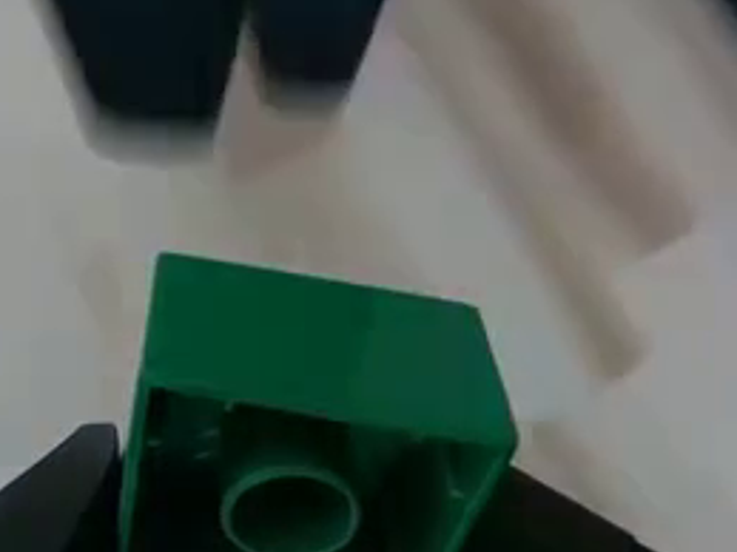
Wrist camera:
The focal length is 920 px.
Comparing how far the spot at pixel x=135, y=251 and the green studded block at x=311, y=445 are from the camera, the farther is the spot at pixel x=135, y=251.
Out of the spot at pixel x=502, y=120 and the spot at pixel x=29, y=86, the one further from the camera is the spot at pixel x=502, y=120.
The spot at pixel x=544, y=550 has a depth from the camera of 7.7 cm.
From the camera's viewpoint, the closer of the spot at pixel x=143, y=163 and the spot at pixel x=277, y=61 is the spot at pixel x=277, y=61.
The spot at pixel x=695, y=163 is at a depth of 31.1 cm.
The green studded block at x=311, y=445 and the spot at pixel x=135, y=251 sit about 17.4 cm from each other.
